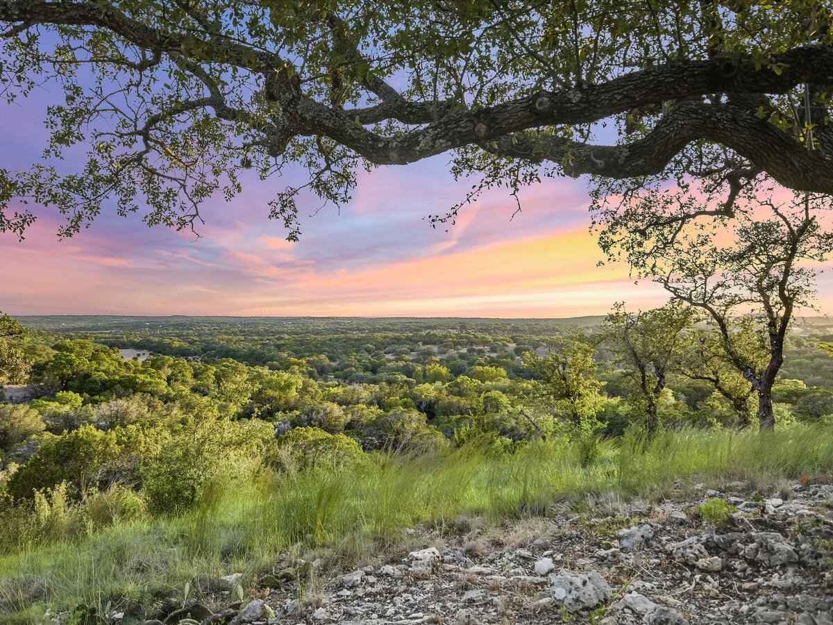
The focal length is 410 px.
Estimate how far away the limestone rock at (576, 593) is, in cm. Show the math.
Edges: (552, 591), (611, 589)
True size ≈ 34.3 cm
Size in the image = √((611 - 552)² + (591 - 589)²) = 59 px
Distance from the camera = focal length × true size / size in the image = 410 × 34.3 / 59 = 238.4 cm
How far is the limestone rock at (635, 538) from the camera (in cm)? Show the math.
Edges: (619, 542), (653, 529)
True size ≈ 26.5 cm
Size in the image = √((653 - 619)² + (542 - 529)²) = 36 px
Distance from the camera = focal length × true size / size in the image = 410 × 26.5 / 36 = 301.8 cm
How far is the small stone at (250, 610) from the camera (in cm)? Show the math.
Edges: (231, 621), (264, 612)
True size ≈ 20.6 cm
Size in the image = √((264 - 231)² + (621 - 612)²) = 34 px
Distance from the camera = focal length × true size / size in the image = 410 × 20.6 / 34 = 248.4 cm
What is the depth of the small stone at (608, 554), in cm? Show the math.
Edges: (596, 556), (622, 553)
True size ≈ 18.0 cm
Size in the image = √((622 - 596)² + (556 - 553)²) = 26 px
Distance from the camera = focal length × true size / size in the image = 410 × 18.0 / 26 = 283.8 cm
